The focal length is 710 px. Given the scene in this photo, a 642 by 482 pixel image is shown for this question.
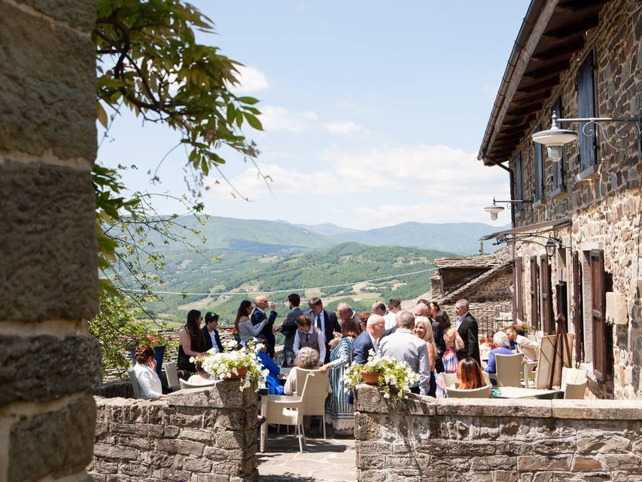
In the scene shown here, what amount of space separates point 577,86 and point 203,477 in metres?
6.93

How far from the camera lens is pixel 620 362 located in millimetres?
7879

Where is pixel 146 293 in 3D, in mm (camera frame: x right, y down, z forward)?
(-2729, 818, 11095)

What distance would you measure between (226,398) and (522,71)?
6.13 meters

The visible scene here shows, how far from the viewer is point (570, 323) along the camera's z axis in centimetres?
1099

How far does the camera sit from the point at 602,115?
839cm

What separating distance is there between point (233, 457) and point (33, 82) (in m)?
6.11

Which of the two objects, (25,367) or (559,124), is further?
(559,124)

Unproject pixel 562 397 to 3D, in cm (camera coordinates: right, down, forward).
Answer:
(299, 193, 887)

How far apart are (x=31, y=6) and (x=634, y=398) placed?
7.14 m

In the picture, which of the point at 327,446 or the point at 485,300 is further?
the point at 485,300

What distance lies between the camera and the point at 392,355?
778cm

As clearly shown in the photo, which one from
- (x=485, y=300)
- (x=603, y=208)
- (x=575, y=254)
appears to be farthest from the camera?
(x=485, y=300)

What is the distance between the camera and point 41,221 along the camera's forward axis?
155cm

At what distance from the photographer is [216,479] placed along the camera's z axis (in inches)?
283

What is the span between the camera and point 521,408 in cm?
676

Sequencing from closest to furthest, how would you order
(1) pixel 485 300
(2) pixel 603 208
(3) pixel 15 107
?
(3) pixel 15 107, (2) pixel 603 208, (1) pixel 485 300

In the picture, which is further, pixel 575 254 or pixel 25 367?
pixel 575 254

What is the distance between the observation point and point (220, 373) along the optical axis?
712 cm

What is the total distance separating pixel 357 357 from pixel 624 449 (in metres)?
3.20

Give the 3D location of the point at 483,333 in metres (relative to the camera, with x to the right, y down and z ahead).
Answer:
(5.03, 2.86, 22.17)

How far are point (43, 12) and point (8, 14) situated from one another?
112 millimetres

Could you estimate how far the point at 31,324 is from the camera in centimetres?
155
